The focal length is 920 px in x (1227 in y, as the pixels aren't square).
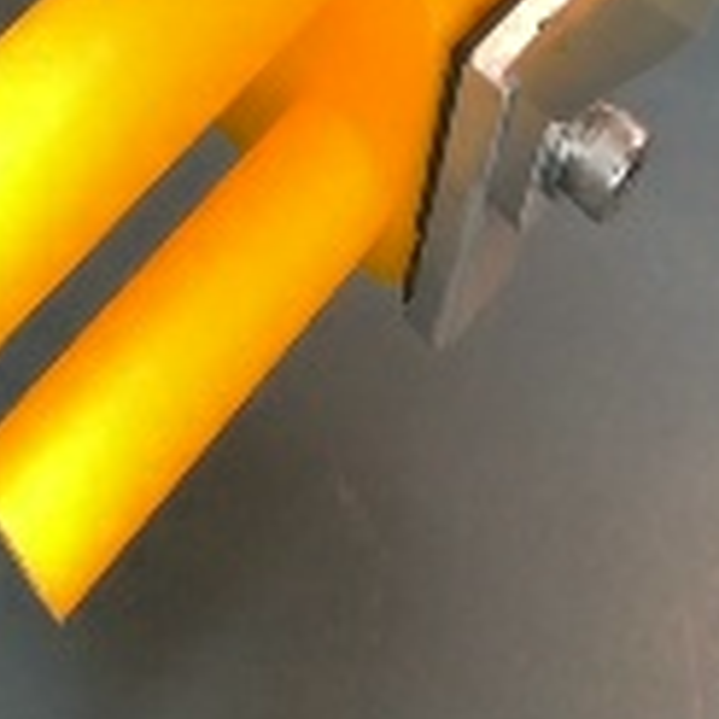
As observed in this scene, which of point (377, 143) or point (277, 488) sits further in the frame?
point (277, 488)

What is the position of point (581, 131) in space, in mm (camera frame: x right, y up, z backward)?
(26, 21, -113)

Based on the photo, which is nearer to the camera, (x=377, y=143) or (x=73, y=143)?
(x=73, y=143)

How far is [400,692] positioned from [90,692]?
0.179 ft

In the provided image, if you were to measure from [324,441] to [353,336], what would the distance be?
21mm

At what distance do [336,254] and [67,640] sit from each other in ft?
0.261

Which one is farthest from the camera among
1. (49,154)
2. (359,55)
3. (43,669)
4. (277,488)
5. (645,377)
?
(645,377)

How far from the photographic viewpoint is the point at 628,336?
8.18 inches

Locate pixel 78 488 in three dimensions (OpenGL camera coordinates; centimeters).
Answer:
(-3.3, -1.2, -10.7)

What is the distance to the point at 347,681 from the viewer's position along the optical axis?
166 millimetres

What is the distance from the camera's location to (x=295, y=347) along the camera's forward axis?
0.647 ft

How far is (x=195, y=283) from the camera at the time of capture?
11.5cm

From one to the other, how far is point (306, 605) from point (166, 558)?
2.7cm

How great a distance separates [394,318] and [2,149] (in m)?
0.120

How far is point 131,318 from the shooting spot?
0.371 feet

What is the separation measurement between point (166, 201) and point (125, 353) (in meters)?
0.106

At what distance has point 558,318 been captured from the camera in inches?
8.18

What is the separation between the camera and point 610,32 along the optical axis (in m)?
0.104

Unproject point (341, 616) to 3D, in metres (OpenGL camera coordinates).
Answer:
(-0.004, -0.035, -0.171)

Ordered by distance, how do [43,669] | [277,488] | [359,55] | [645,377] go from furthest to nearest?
[645,377]
[277,488]
[43,669]
[359,55]

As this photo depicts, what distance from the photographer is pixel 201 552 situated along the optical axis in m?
0.174

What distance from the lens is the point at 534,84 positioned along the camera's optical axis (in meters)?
0.108

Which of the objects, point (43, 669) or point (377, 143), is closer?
point (377, 143)
